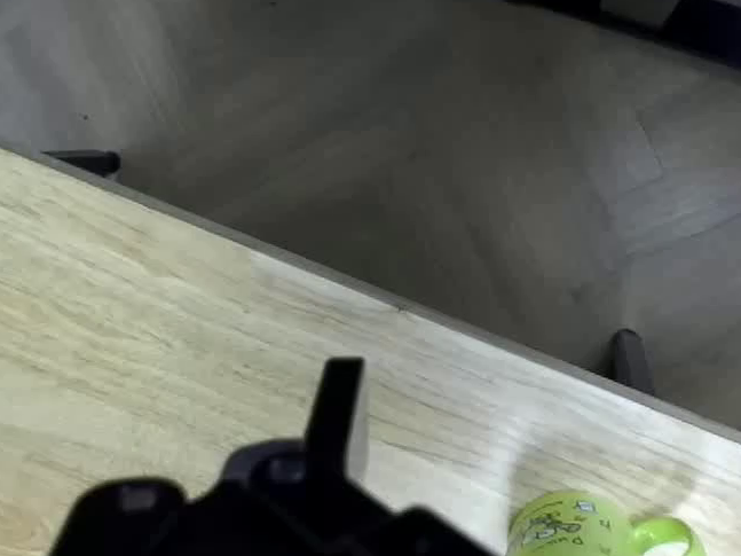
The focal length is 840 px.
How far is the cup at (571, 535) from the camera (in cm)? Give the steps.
True size ≈ 10.6 cm
Endpoints: (507, 540), (690, 528)
Size in the image = √((690 − 507)² + (540 − 528)²) = 183 px
Depth = focal length × true size / size in the image = 840 × 10.6 / 183 = 48.7 cm
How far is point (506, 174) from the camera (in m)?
1.206
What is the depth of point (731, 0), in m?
1.080
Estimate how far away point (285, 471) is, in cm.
11.3
